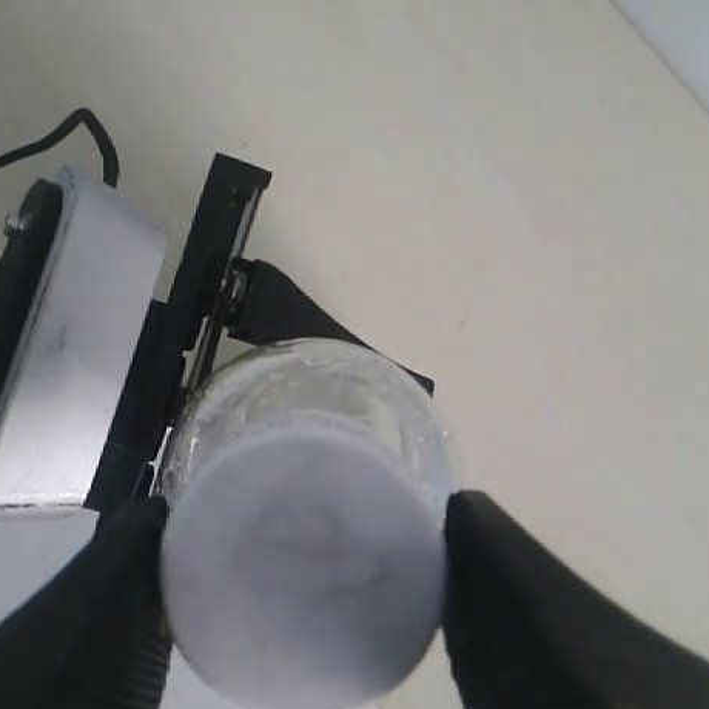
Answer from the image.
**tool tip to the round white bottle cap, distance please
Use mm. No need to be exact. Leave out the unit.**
16

